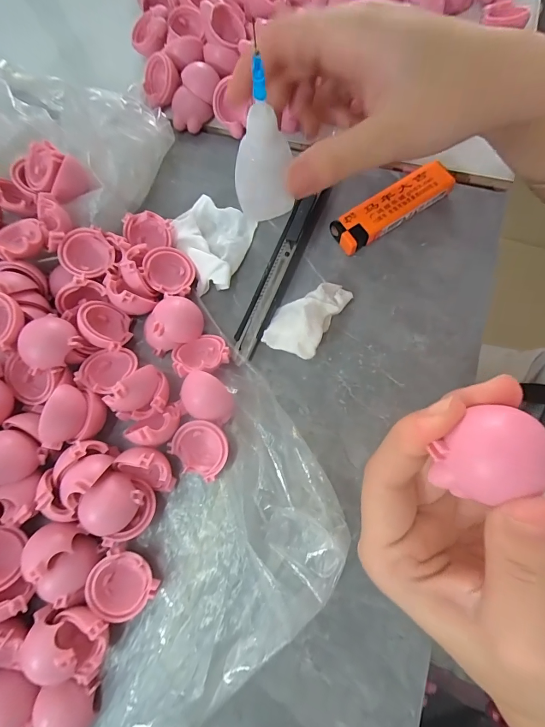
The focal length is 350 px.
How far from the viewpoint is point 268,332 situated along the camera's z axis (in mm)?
203

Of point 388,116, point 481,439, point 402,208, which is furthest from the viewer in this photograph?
point 402,208

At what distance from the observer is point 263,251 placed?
227mm

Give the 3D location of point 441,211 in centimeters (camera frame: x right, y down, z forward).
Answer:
(11.0, -9.9, 22.8)

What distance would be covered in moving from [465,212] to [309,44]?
13.6 cm

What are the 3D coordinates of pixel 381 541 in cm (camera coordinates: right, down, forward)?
(4.0, 6.6, 13.0)

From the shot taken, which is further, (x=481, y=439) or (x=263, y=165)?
(x=263, y=165)

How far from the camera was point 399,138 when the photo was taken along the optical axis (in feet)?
0.546

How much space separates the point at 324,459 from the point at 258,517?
1.81 inches

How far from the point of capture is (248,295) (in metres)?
0.219

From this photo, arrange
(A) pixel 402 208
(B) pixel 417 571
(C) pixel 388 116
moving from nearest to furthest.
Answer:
1. (B) pixel 417 571
2. (C) pixel 388 116
3. (A) pixel 402 208

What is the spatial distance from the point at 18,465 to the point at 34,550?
0.131ft

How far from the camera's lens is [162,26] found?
25.1 centimetres

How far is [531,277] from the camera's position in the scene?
388 mm

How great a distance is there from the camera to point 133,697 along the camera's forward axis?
16.8 cm

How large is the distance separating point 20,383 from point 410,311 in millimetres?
225

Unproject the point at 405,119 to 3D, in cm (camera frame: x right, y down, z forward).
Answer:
(6.1, -11.2, 16.2)

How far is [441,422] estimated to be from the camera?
106mm

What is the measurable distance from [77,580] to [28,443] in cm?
7.0

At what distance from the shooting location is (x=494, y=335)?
1.375 ft

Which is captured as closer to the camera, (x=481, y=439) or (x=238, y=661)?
(x=481, y=439)

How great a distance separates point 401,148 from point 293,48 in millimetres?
68

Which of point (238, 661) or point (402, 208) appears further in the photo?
point (402, 208)
